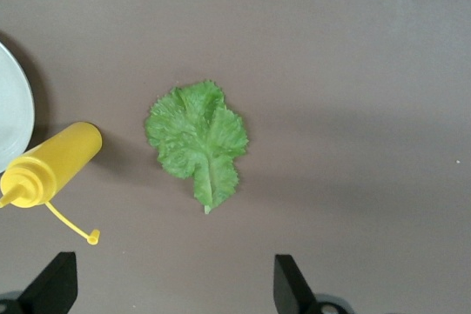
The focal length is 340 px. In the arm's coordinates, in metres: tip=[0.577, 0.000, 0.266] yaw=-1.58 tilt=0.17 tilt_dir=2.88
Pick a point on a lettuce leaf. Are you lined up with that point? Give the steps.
Lettuce leaf: pixel (197, 136)
Going straight down, the gripper lands at: (197, 132)
Gap right in the picture ≈ -0.001 m
Gap up in the picture ≈ -0.004 m
Picture right, in the arm's axes = (cos(yaw), sin(yaw)) = (cos(-1.58), sin(-1.58)) = (-0.009, -1.000)
Picture up, in the arm's axes = (-sin(yaw), cos(yaw)) = (1.000, -0.009)
Move = gap right × picture right + gap up × picture up = -0.001 × (-0.009, -1.000) + (-0.004) × (1.000, -0.009) = (-0.004, 0.001) m
Goal = tip + move = (0.577, 0.000) + (-0.004, 0.001) = (0.573, 0.001) m
Distance to move = √((-0.004)² + 0.001²) = 0.004 m
Lined up (within 0.02 m)? 0.004 < 0.02, so yes
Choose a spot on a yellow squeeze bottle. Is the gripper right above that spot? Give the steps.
Yellow squeeze bottle: pixel (38, 173)
Going straight down, the gripper lands at: (197, 132)
Gap right in the picture ≈ -0.131 m
Gap up in the picture ≈ -0.002 m
Picture right, in the arm's axes = (cos(yaw), sin(yaw)) = (cos(-1.58), sin(-1.58)) = (-0.009, -1.000)
Picture up, in the arm's axes = (-sin(yaw), cos(yaw)) = (1.000, -0.009)
Move = gap right × picture right + gap up × picture up = -0.131 × (-0.009, -1.000) + (-0.002) × (1.000, -0.009) = (-0.001, 0.131) m
Goal = tip + move = (0.577, 0.000) + (-0.001, 0.131) = (0.576, 0.131) m
Distance to move = √((-0.001)² + 0.131²) = 0.131 m
Lined up (within 0.02 m)? 0.131 ≥ 0.02, so no
